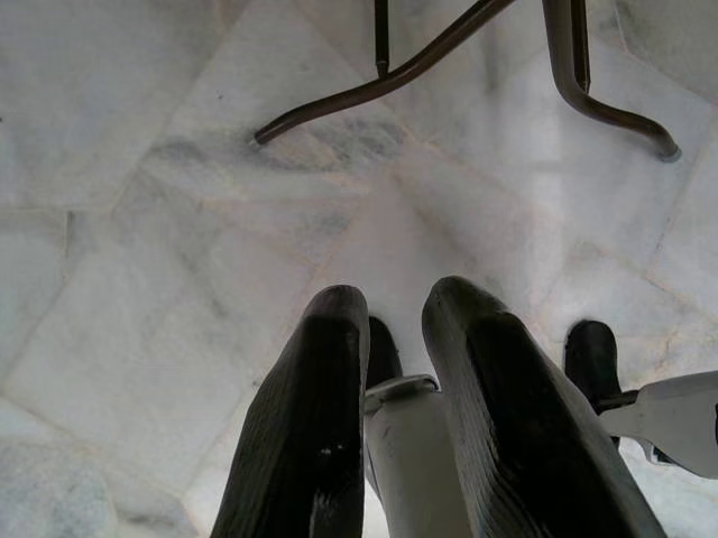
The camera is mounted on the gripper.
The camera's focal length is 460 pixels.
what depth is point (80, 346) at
0.652 meters
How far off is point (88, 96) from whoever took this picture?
0.687 meters
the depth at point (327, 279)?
0.659 meters
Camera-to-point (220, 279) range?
0.660 meters
